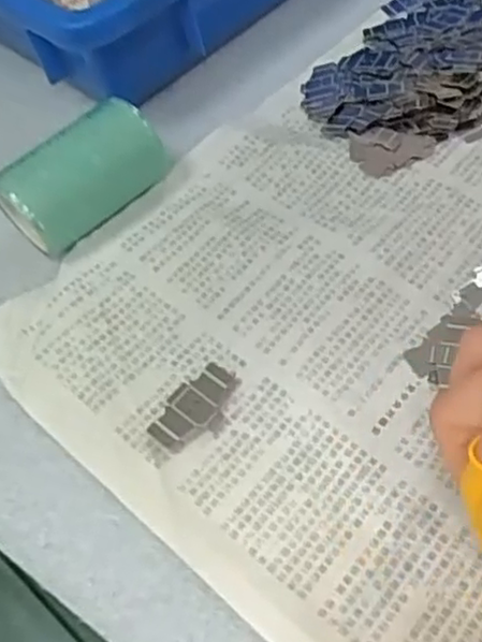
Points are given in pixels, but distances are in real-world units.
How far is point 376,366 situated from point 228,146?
0.133m

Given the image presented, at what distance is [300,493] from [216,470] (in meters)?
0.031

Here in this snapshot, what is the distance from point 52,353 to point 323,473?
0.116 m

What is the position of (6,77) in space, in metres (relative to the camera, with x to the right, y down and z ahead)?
(-0.123, -0.131, 0.392)

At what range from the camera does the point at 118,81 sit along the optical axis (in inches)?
13.61

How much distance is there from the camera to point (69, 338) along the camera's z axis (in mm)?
292

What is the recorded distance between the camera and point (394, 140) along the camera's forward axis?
32.5cm

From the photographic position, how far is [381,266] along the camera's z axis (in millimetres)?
288

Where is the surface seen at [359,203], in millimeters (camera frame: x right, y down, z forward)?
(53, -53, 311)

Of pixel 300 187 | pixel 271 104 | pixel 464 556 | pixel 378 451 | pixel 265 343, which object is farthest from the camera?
pixel 271 104

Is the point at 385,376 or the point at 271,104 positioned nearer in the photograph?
the point at 385,376

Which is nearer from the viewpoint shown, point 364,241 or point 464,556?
point 464,556

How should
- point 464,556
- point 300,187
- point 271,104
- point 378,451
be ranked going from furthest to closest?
1. point 271,104
2. point 300,187
3. point 378,451
4. point 464,556

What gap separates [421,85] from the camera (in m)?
0.330

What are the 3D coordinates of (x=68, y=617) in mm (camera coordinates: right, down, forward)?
(-52, 91, 241)

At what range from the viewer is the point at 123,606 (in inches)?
9.45

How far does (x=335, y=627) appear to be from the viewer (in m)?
0.225

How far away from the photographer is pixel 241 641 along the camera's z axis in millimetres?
229

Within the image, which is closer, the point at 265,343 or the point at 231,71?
the point at 265,343

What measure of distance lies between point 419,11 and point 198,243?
0.190 metres

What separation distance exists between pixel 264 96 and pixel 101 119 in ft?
0.302

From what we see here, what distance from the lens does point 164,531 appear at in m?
0.249
